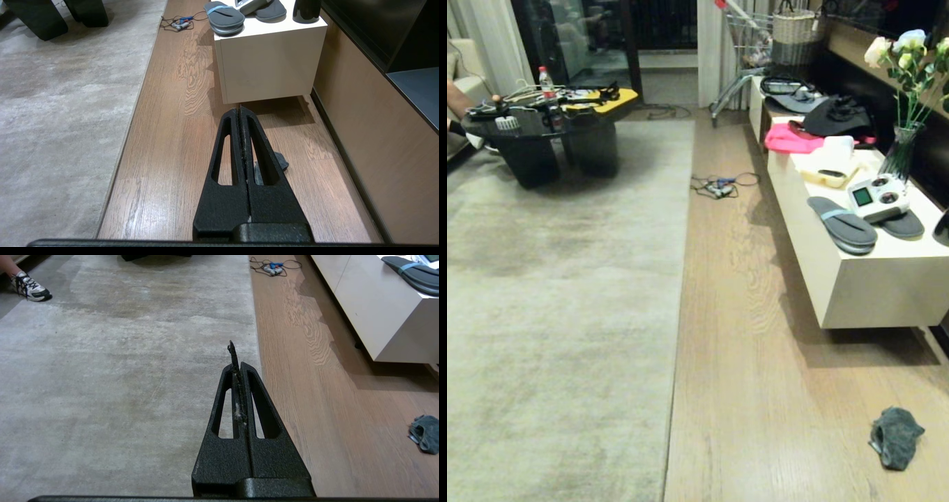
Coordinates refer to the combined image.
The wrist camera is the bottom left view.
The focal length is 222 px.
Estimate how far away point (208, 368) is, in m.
1.03
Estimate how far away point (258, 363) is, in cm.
105.2
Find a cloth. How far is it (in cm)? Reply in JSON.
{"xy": [425, 433], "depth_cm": 79.9}
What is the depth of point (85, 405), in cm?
88.1
